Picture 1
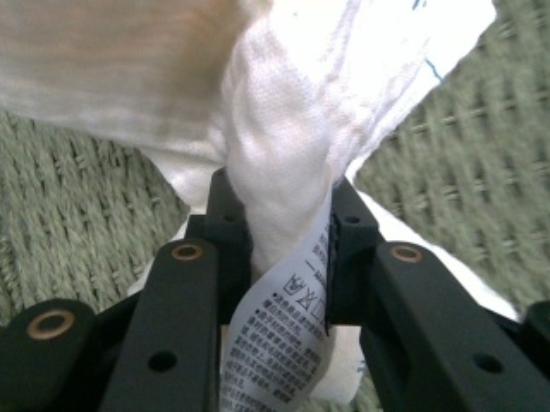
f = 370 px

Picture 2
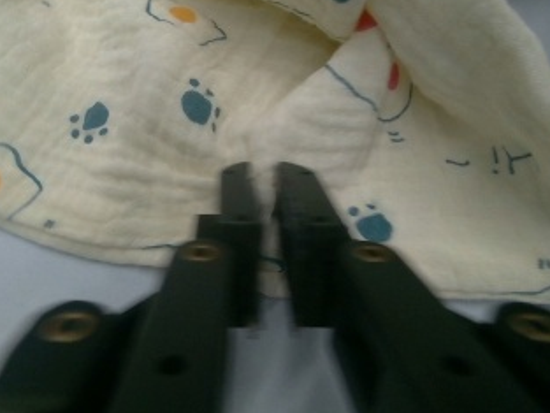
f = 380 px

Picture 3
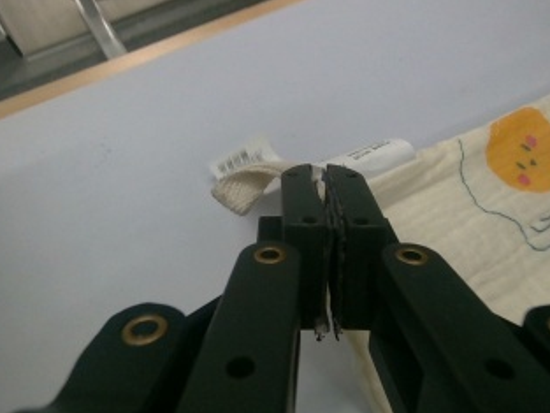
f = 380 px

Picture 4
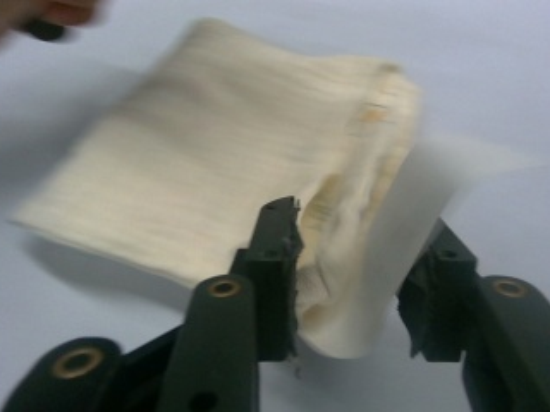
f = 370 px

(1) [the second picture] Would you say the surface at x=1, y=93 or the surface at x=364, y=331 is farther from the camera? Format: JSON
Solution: {"result": "surface at x=1, y=93"}
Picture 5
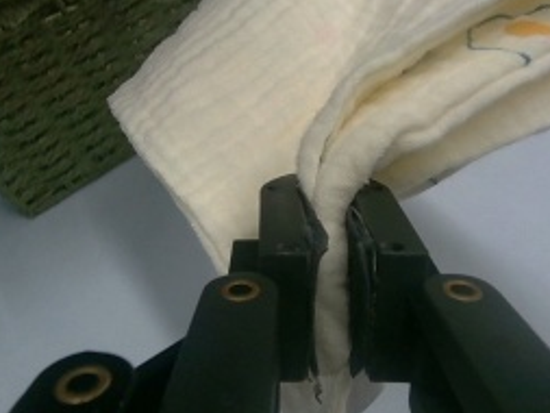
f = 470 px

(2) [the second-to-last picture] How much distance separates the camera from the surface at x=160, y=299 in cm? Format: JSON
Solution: {"result_cm": 15.5}
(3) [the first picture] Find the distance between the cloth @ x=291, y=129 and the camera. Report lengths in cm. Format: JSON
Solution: {"result_cm": 7.6}
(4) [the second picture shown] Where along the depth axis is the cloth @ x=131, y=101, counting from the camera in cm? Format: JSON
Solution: {"result_cm": 12.1}
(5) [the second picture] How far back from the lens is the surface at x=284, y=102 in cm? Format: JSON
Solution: {"result_cm": 13.6}
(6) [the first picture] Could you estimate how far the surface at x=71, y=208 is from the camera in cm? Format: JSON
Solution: {"result_cm": 13.3}
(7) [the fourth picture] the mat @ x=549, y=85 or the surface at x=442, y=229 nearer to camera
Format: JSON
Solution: {"result": "surface at x=442, y=229"}
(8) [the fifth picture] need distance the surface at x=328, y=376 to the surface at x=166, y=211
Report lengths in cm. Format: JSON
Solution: {"result_cm": 20.8}
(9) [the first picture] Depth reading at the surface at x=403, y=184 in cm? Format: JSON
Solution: {"result_cm": 13.4}
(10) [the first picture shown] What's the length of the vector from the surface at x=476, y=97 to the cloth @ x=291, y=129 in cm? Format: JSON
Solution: {"result_cm": 9.1}
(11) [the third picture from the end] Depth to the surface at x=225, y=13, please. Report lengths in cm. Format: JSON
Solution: {"result_cm": 135.5}
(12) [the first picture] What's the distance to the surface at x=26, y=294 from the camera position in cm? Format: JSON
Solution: {"result_cm": 13.4}
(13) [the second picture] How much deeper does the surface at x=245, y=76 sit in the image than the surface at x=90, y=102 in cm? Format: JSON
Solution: {"result_cm": 2.6}
